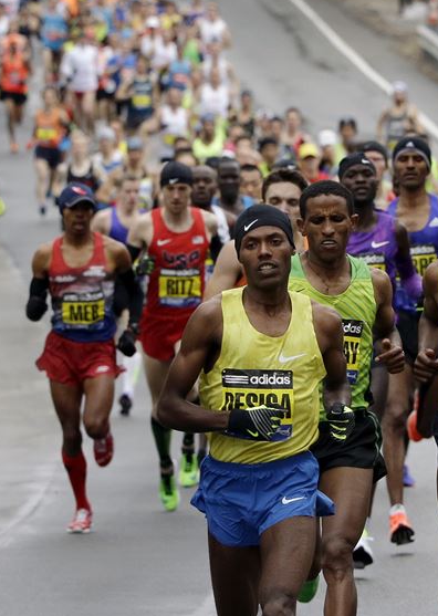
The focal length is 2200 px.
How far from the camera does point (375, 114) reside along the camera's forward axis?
38.7 meters

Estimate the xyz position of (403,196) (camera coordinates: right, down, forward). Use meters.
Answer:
(1.11, -0.67, 13.26)

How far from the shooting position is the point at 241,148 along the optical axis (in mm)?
23010

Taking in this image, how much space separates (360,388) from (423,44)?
34.4 metres

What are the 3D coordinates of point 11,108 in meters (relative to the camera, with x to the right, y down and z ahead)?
(-3.47, -3.33, 36.96)

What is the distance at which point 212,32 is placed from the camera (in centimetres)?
3843

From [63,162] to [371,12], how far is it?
1880cm

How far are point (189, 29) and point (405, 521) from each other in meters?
27.0

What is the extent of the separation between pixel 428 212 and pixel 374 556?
7.15ft

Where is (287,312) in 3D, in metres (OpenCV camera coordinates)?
(0.25, 0.02, 8.12)

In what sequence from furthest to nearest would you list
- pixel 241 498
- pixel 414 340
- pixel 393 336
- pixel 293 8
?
pixel 293 8, pixel 414 340, pixel 393 336, pixel 241 498

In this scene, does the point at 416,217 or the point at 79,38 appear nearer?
the point at 416,217

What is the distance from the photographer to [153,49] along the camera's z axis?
37.6m

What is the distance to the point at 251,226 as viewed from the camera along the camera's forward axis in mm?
8012

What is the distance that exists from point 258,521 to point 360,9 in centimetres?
4269

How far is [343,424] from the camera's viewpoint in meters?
8.34

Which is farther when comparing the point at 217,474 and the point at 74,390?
the point at 74,390

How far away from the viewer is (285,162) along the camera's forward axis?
18.0 m

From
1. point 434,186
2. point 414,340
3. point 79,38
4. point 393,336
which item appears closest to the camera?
point 393,336

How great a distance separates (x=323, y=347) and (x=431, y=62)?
35022 millimetres

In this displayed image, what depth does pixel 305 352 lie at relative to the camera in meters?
8.04

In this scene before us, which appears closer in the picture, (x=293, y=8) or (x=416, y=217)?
(x=416, y=217)

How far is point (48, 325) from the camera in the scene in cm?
2418
